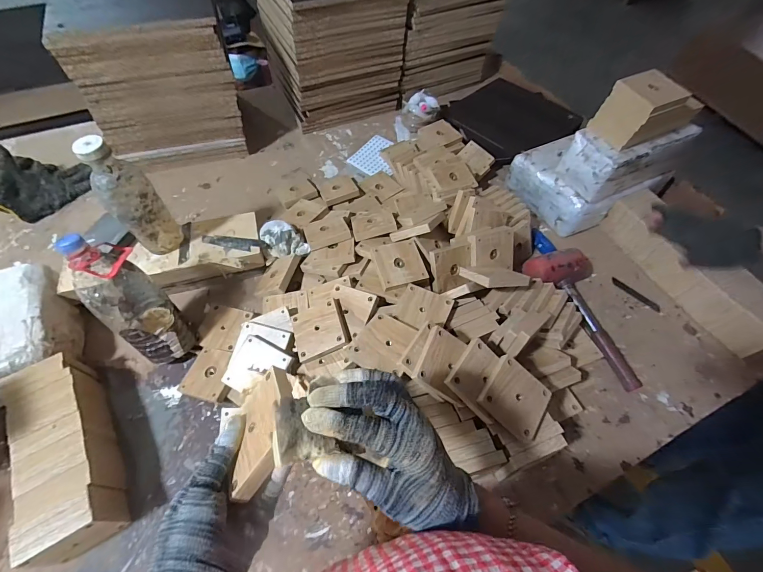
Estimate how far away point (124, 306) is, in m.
0.497
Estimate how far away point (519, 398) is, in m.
0.470
